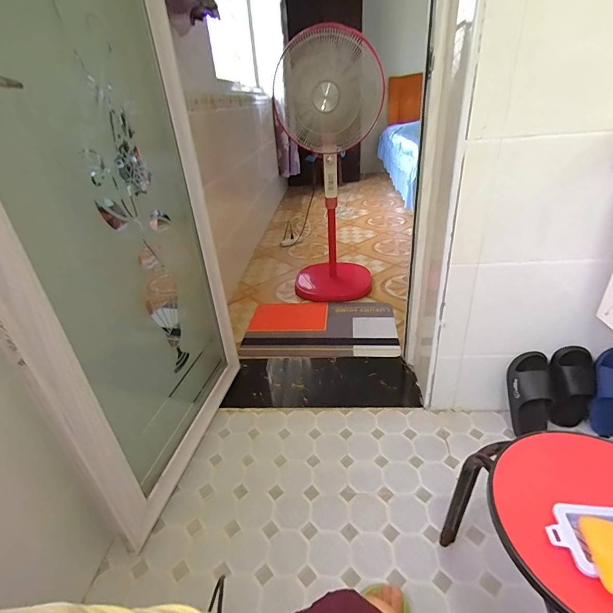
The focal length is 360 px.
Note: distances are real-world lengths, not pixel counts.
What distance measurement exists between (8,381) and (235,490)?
0.614 m

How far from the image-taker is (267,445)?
1.111 meters

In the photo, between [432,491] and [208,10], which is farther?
[208,10]

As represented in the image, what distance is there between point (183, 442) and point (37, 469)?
352 millimetres

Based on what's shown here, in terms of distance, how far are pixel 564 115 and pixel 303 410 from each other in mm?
1084

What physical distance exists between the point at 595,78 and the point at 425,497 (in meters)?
1.066

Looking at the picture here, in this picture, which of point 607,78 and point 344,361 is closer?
point 607,78

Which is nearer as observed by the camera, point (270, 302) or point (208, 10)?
point (208, 10)

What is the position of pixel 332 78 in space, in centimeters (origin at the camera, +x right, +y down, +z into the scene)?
(10.1, -87.7, 139.0)

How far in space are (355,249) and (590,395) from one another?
1.600 meters

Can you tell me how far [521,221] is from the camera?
35.03 inches

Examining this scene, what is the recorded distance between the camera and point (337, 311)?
1735mm

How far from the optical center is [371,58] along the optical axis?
1355mm

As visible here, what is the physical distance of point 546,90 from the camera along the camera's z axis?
32.67 inches

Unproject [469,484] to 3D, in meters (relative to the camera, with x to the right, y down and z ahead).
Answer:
(0.319, 0.348, 0.706)

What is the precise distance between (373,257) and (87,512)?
6.108ft

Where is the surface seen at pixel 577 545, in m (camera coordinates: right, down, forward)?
(0.324, 0.285, 0.431)

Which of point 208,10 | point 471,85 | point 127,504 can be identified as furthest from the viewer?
point 208,10

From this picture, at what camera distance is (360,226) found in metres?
2.751

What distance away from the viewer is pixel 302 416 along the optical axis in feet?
3.949

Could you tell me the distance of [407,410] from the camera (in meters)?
1.196

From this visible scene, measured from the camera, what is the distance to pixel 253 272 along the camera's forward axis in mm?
2172

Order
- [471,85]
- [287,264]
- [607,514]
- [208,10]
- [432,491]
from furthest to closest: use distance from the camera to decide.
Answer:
1. [287,264]
2. [208,10]
3. [432,491]
4. [471,85]
5. [607,514]
